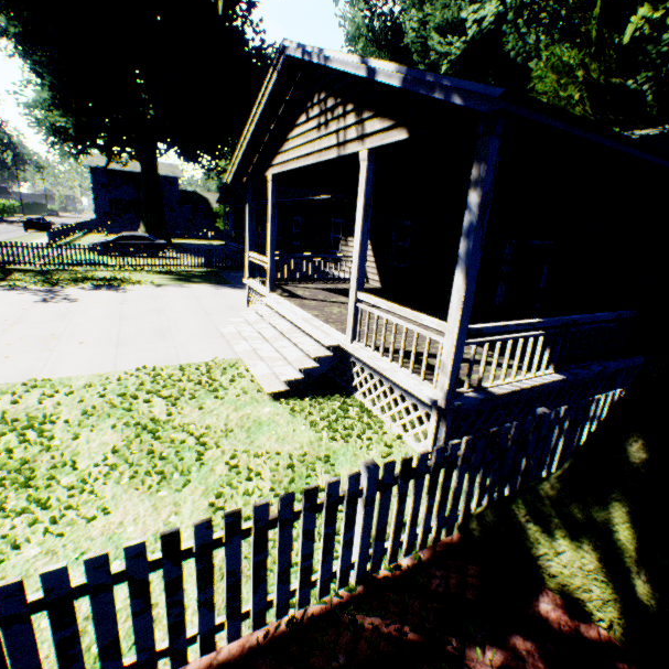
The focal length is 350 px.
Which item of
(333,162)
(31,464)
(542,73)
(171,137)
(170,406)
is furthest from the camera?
(171,137)

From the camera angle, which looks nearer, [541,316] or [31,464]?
[31,464]

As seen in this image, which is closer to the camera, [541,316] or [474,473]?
[474,473]

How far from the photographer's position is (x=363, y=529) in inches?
124

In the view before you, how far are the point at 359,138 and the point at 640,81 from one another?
43.0ft

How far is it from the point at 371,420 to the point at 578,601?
3489 millimetres

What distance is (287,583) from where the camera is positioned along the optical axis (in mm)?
2891

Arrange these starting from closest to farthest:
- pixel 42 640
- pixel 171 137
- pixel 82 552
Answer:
pixel 42 640 → pixel 82 552 → pixel 171 137

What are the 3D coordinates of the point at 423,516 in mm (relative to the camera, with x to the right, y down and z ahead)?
(894, 1816, 3543)

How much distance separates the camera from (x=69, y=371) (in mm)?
7195

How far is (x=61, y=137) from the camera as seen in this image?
3206 cm

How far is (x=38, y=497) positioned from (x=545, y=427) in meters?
5.88

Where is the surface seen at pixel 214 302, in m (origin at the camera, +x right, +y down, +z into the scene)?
(-4.68, -1.25, 13.82)

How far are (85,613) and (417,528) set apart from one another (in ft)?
9.86

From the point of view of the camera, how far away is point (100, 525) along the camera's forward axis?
12.5 feet

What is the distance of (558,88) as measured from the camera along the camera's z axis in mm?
13100

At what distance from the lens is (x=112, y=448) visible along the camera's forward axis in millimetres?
4988

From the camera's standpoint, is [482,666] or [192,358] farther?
[192,358]

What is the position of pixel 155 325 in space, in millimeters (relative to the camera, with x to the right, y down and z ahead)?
(-5265, -262, 10490)

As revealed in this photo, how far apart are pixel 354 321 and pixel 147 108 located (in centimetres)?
4120

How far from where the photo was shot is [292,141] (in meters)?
8.50

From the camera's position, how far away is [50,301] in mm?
12221

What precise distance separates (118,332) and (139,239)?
60.7 feet
